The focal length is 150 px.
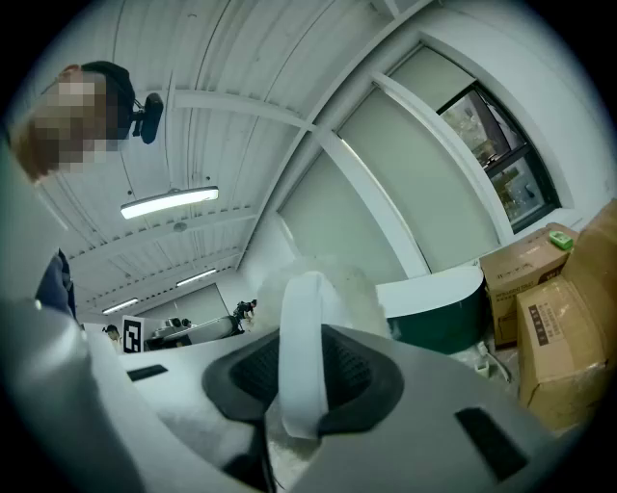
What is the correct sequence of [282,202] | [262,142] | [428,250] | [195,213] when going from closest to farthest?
[428,250]
[262,142]
[195,213]
[282,202]

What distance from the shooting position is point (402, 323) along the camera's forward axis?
2.799ft

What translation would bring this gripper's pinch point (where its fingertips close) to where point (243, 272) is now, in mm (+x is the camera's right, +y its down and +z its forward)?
(-2315, 835, 4779)

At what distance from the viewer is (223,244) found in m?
3.259

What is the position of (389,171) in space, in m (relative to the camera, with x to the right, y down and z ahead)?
(0.845, -0.795, 1.296)

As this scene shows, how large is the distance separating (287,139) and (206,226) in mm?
1806

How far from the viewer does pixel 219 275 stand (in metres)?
4.315

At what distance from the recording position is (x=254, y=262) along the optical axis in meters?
3.870

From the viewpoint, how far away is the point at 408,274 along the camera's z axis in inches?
52.01

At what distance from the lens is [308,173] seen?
2026 millimetres

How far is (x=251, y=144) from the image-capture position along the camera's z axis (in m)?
1.503

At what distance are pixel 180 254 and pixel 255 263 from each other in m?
1.846

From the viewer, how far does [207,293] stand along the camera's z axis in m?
4.029

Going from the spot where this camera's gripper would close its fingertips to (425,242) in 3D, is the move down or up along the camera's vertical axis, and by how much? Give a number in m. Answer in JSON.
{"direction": "up", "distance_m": 0.114}

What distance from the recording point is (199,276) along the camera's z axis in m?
3.135

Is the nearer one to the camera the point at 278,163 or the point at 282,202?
the point at 278,163

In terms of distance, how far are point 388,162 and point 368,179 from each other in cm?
28.4

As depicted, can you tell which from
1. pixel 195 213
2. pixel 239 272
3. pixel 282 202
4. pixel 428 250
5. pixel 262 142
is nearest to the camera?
pixel 428 250

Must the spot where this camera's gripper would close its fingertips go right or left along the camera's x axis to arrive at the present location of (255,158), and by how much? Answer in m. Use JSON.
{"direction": "left", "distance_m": 0.711}

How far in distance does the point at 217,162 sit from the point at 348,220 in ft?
5.909

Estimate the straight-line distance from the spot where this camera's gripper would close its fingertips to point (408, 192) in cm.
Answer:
163.2

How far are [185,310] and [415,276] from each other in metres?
5.639

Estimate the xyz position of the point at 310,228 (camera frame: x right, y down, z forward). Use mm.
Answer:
(35, -309, 2289)

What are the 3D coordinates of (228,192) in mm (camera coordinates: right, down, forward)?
(-1238, -862, 1986)

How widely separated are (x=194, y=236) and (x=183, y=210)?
818 mm

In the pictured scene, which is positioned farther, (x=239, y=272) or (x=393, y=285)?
(x=239, y=272)

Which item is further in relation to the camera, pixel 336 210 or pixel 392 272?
pixel 336 210
